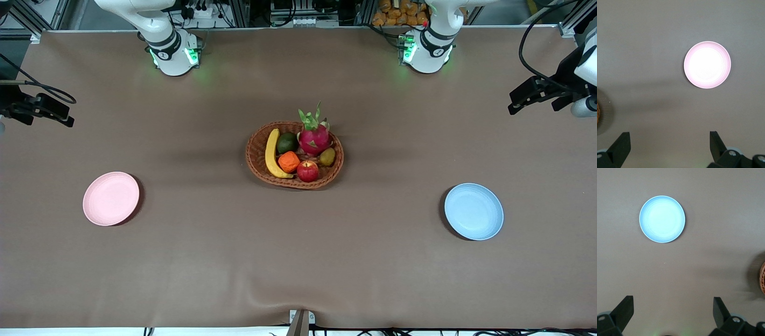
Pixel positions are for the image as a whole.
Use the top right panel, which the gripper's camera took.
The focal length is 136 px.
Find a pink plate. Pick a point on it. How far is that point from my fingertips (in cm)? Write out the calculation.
Where the fingertips would meet: pixel (670, 133), depth ≈ 16.4 cm
Pink plate: pixel (707, 64), depth ≈ 58.0 cm
Forward = object depth - fingertip depth = 58.0 - 16.4 = 41.6 cm
Right of the fingertips ≈ 13.1 cm
Down from the fingertips ≈ -14.4 cm
Total distance = √(forward² + right² + down²) = √(41.6² + 13.1² + (-14.4)²) = 45.9 cm
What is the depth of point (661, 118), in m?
0.631
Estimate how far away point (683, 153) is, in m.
0.659
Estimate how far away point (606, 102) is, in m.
0.623
